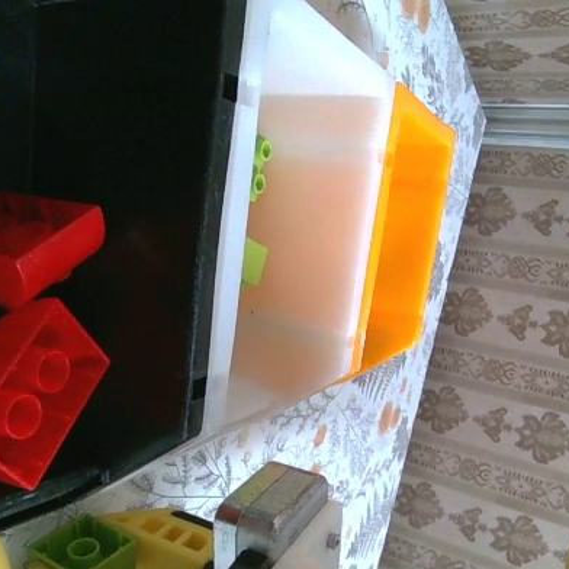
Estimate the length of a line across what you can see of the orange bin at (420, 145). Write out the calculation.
Real span ~ 16.4 cm
Edge pixels: (384, 360), (426, 108)
Apparent span = sqrt((426 - 384)**2 + (360 - 108)**2) = 255 px
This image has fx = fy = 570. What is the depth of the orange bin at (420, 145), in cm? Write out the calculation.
Depth = focal length * real span / apparent span = 570 * 16.4 / 255 = 36.7 cm
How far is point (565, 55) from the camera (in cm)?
59.0
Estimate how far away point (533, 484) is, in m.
0.74
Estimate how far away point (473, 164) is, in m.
0.73
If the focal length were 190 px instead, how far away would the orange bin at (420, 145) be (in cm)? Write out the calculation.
Depth = focal length * real span / apparent span = 190 * 16.4 / 255 = 12.2 cm
